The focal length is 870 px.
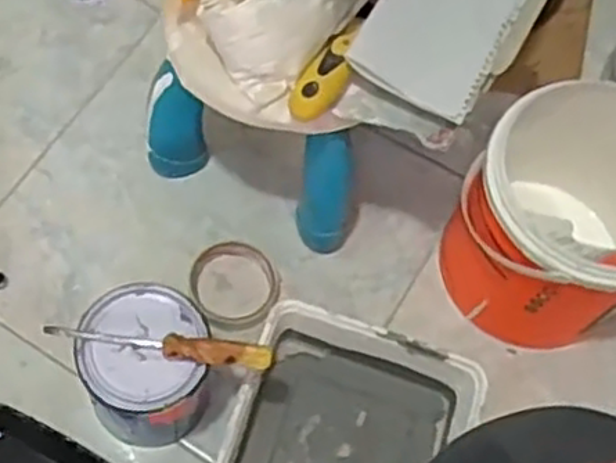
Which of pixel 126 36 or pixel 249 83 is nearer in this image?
pixel 249 83

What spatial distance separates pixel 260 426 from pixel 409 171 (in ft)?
0.99

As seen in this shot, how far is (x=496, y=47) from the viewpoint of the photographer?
2.366ft

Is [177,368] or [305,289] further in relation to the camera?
[305,289]

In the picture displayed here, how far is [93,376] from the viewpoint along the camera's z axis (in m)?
0.67

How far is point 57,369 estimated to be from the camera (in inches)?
30.88

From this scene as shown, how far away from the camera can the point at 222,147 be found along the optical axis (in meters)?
0.90

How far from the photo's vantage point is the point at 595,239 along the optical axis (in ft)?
2.98

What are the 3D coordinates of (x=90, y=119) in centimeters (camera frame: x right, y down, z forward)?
(-22.9, -11.8, 90.1)

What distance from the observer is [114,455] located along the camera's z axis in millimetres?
734

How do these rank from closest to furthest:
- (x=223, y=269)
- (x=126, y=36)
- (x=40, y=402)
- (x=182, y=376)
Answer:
(x=182, y=376), (x=40, y=402), (x=223, y=269), (x=126, y=36)

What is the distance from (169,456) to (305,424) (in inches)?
5.11

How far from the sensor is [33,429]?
71.6 centimetres

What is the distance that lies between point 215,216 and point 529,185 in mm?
323

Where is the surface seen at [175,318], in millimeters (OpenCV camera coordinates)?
(-107, 70, 689)

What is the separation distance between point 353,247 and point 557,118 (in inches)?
9.49

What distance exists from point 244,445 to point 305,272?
18.9 centimetres

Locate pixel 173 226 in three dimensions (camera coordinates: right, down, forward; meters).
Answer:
(-0.135, -0.005, 0.863)

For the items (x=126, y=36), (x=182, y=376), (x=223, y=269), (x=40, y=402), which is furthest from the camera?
(x=126, y=36)

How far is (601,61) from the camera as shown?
100.5 centimetres

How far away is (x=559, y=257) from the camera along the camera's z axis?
691mm

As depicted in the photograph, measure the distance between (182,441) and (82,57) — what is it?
0.44 meters
